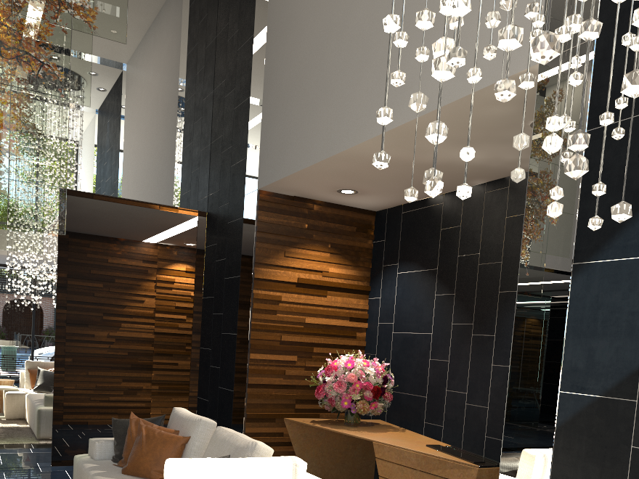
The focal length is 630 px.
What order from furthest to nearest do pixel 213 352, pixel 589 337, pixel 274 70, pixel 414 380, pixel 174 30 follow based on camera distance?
pixel 174 30 → pixel 213 352 → pixel 274 70 → pixel 414 380 → pixel 589 337

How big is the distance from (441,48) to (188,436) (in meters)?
3.42

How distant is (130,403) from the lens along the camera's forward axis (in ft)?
30.3

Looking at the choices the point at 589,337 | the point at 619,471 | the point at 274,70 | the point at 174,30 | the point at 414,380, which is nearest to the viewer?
the point at 619,471

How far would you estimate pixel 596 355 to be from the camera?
8.55ft

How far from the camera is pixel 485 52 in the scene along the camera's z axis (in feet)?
6.16

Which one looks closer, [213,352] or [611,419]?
[611,419]

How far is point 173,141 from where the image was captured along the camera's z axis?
23.2ft

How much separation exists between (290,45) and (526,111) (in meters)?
2.52

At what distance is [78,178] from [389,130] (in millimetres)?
3660

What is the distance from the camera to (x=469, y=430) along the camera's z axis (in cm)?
489

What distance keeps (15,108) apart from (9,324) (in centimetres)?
199

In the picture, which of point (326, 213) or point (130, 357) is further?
point (130, 357)

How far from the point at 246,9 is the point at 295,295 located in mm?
2793

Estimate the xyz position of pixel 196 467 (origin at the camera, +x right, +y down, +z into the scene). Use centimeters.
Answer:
(-56, 101, 267)

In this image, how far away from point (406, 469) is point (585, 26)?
3.56 meters

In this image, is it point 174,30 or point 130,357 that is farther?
point 130,357

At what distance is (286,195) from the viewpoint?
6121 millimetres

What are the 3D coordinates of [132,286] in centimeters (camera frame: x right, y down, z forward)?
(-283, 69, 953)

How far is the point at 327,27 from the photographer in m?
5.16

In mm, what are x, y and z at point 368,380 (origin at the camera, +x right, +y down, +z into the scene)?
(436, 1216, 5407)

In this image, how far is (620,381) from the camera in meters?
2.48

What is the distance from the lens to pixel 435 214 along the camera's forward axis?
576 cm
